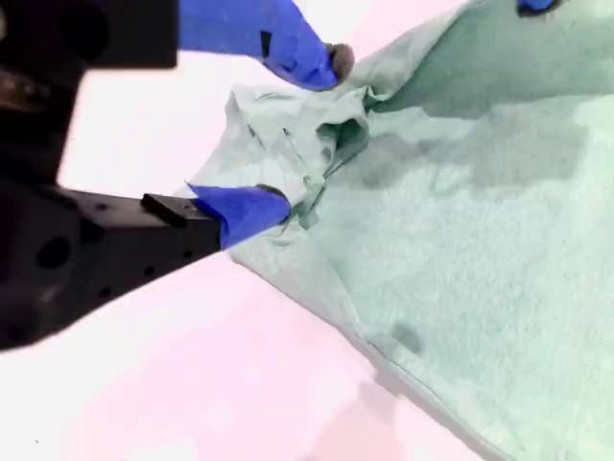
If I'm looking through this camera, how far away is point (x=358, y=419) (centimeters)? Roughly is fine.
17 centimeters

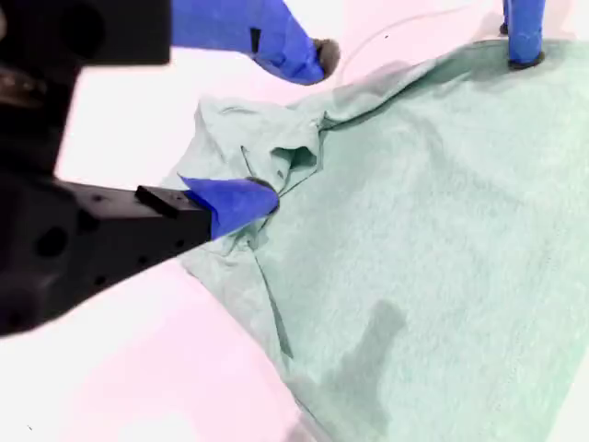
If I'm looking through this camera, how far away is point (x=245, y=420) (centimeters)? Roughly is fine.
19 centimeters

